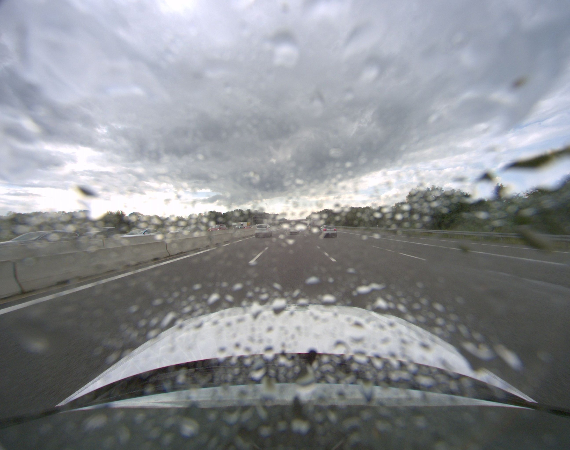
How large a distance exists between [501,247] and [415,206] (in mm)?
32692

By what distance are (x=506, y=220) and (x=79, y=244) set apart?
43621mm

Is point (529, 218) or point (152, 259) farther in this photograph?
point (529, 218)

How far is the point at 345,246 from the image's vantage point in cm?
1440

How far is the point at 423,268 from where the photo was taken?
7.11 metres

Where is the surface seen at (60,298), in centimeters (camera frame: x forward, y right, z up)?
(476, -511, -166)

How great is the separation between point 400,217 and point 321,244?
47375 mm

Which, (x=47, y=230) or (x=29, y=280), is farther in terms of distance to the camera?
(x=47, y=230)

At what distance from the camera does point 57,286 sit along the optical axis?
5.78 metres

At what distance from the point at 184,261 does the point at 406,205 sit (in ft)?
145

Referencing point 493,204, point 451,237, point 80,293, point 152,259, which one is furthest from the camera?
point 493,204

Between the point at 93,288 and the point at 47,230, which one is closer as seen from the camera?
the point at 93,288

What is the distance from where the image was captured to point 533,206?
2225 cm

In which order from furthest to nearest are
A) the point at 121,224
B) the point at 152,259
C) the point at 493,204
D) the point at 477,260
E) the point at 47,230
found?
1. the point at 121,224
2. the point at 47,230
3. the point at 493,204
4. the point at 152,259
5. the point at 477,260

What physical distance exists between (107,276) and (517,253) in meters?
16.6

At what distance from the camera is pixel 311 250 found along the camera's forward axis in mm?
12306

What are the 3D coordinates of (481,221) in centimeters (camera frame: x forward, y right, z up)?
(3274, 2963, 35)

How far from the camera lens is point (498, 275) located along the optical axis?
6.06m

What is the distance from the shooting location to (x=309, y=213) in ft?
219

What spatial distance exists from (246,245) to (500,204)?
5128 cm

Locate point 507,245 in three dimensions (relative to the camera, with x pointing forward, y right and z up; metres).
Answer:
(13.61, 13.93, -1.35)

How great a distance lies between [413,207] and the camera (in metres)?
41.6

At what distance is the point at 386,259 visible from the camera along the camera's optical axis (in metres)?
9.08
